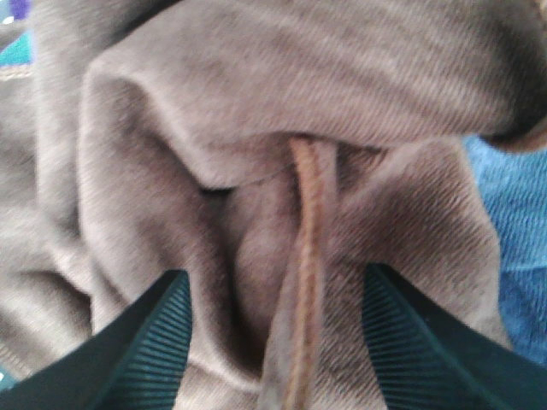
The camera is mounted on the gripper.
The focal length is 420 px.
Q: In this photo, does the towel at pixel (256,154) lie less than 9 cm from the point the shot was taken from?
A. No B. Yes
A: A.
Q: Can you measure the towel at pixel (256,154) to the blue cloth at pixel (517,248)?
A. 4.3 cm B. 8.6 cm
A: B.
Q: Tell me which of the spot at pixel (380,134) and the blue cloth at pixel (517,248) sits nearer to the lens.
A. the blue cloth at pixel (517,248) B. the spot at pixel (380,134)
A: B.
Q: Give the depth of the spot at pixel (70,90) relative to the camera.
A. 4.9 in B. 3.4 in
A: A.
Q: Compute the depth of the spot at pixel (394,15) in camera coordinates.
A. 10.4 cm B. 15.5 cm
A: A.
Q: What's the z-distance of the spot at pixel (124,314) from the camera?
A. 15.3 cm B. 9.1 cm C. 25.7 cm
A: B.
